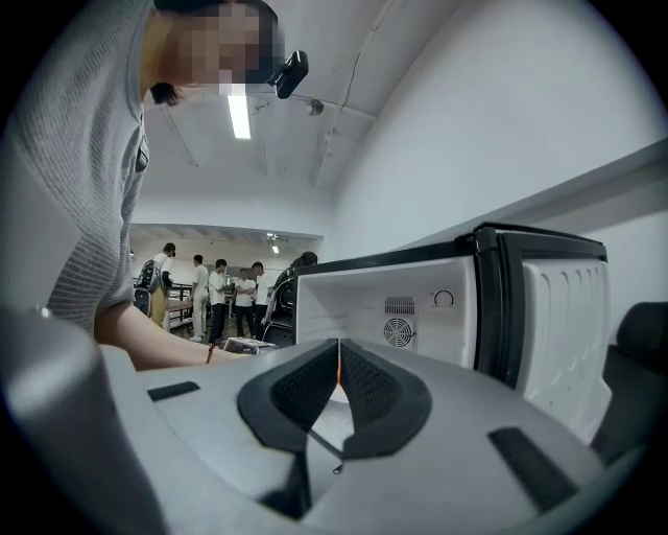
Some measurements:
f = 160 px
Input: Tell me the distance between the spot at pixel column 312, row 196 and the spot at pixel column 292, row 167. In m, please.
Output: 0.614 metres
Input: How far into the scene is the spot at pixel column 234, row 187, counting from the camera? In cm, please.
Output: 224.4 centimetres
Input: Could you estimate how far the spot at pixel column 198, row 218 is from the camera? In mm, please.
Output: 2029 millimetres
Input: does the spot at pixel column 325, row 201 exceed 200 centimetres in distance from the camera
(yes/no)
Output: Yes
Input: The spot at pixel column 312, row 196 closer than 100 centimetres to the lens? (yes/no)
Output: No
